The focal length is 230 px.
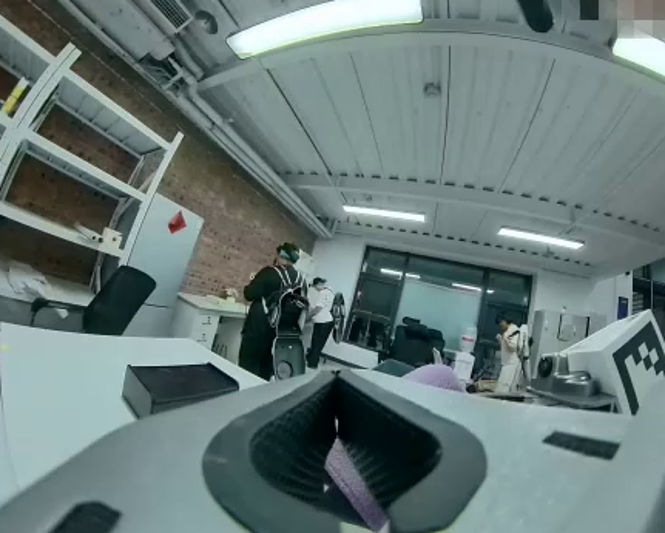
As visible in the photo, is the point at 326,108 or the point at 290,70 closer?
the point at 290,70

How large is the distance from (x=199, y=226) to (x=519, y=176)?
138.78 inches

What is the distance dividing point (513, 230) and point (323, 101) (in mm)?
2922

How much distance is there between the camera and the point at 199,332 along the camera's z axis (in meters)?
2.32

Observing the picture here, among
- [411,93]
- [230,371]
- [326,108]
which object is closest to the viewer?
[230,371]

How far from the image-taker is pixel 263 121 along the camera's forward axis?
8.586 ft

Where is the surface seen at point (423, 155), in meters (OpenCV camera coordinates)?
(1.074, -1.304, 2.483)

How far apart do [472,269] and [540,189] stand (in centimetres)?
275.4

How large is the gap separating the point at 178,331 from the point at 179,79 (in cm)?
268.2

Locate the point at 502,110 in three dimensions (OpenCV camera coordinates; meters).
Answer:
(1.486, -1.349, 1.532)

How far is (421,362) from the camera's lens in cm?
302.0

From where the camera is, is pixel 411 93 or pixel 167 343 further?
pixel 411 93

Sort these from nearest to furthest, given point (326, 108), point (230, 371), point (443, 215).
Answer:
1. point (230, 371)
2. point (326, 108)
3. point (443, 215)

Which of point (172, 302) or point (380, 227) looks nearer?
point (172, 302)

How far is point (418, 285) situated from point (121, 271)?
506.9 centimetres

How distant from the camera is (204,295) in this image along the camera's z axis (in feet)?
9.90

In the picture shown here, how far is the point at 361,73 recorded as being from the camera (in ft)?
5.47

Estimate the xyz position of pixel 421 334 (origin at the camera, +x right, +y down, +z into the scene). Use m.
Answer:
(1.254, 0.961, 3.114)

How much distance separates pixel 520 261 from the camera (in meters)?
4.13

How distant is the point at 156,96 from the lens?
1.74m

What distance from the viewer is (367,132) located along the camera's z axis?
239.1cm

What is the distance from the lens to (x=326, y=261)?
221.68 inches

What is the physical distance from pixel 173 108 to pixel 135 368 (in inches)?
110.46
